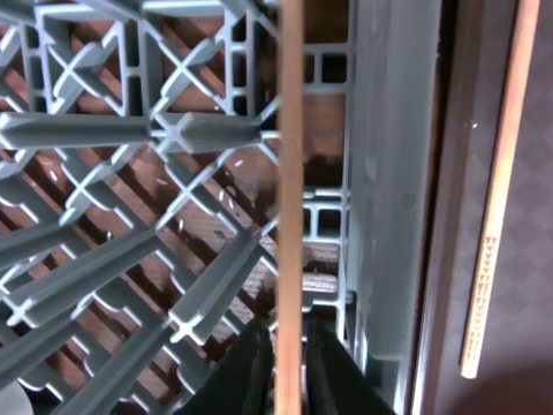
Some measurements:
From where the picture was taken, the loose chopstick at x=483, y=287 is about 17.5 cm away.
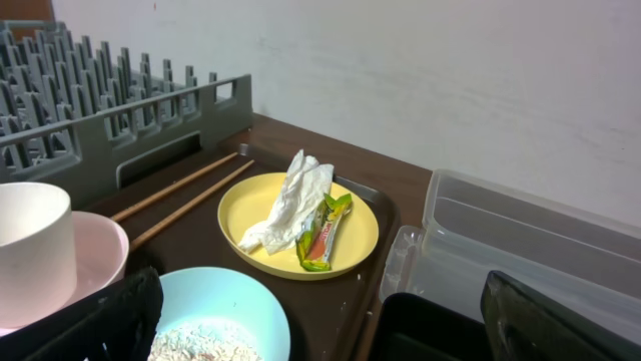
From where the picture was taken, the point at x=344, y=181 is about 48.6 cm away.
